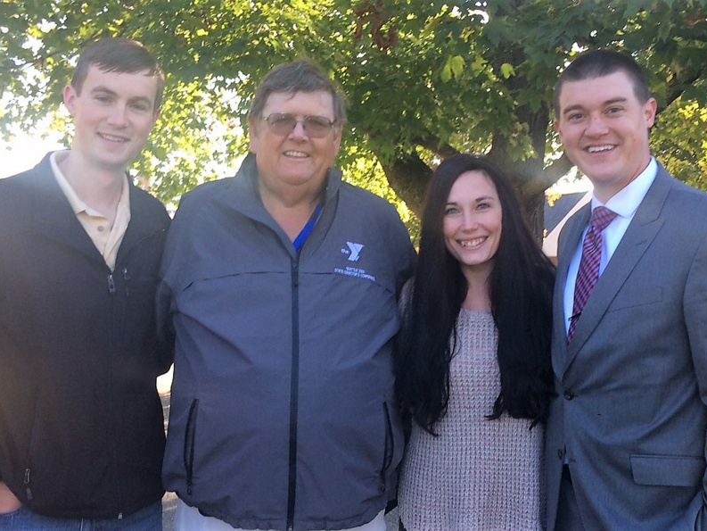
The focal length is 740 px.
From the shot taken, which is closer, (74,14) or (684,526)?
(684,526)

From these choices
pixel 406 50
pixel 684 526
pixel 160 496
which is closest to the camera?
pixel 684 526

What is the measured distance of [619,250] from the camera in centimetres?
245

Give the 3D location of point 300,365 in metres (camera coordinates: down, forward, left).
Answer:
(0.34, 2.56, 0.18)

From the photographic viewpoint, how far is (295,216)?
9.48 ft

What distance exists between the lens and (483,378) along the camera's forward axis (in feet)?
9.06

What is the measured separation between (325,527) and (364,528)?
0.76ft

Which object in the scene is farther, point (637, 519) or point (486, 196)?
point (486, 196)

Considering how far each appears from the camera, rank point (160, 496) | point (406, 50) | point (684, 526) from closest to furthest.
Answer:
1. point (684, 526)
2. point (160, 496)
3. point (406, 50)

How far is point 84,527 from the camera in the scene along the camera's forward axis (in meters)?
2.56

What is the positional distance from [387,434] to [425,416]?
0.52 ft

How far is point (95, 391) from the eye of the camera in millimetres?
2544

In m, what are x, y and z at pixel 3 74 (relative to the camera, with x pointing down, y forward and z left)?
(-1.64, 6.41, 3.01)

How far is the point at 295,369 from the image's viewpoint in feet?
8.37

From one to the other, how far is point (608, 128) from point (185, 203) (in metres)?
1.62

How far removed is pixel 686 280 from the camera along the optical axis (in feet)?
7.43

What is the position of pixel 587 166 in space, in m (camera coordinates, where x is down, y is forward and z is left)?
(-0.36, 2.66, -0.84)

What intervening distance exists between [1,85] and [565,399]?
5824 millimetres

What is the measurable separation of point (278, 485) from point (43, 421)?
81 cm

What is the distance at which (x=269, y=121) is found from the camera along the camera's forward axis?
282 centimetres

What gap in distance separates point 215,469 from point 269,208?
0.99 m

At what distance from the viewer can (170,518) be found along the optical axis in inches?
220
